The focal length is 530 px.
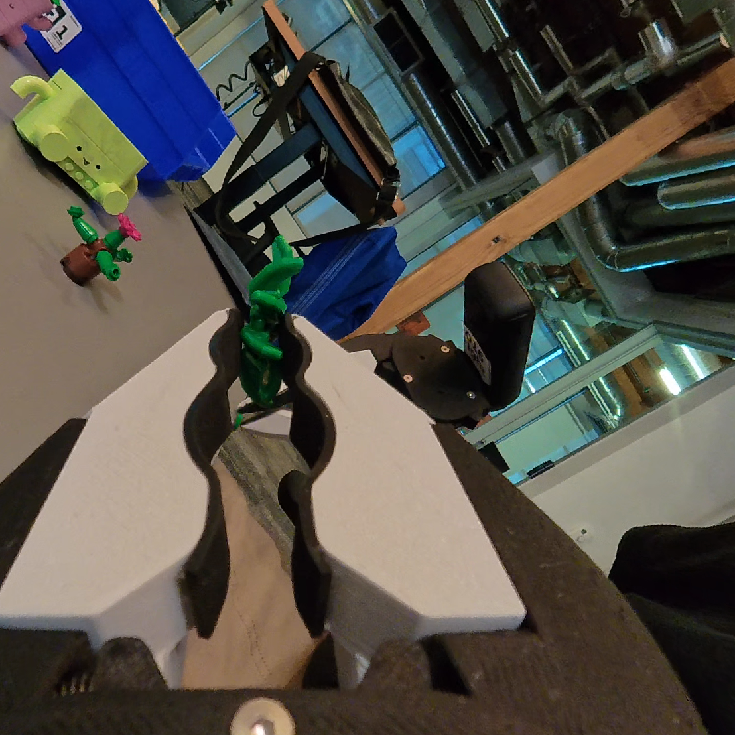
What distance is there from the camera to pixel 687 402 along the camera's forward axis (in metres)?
3.069

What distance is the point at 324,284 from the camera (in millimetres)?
2065

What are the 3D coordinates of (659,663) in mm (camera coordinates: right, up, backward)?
(31, -33, -67)

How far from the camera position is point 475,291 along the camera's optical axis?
32.8 centimetres

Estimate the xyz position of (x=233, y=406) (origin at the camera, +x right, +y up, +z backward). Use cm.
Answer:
(-9.5, -2.7, -35.2)

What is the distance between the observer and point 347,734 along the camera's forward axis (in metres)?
0.050

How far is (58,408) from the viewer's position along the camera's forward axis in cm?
16.4

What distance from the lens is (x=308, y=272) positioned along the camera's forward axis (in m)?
2.060

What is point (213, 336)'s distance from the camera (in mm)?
114

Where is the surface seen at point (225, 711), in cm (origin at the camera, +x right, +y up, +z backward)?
(-1.4, -3.3, -5.0)

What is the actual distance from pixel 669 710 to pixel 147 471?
0.070m

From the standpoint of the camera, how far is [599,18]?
12.367 feet

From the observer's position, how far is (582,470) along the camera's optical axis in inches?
120.85
